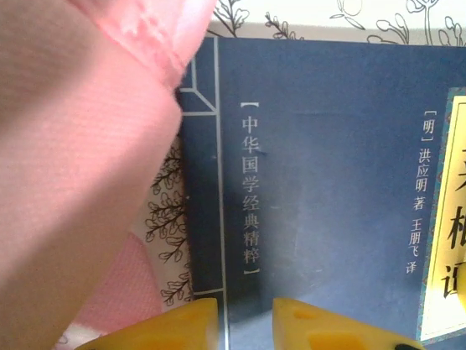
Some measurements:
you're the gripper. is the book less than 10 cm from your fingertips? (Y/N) Y.
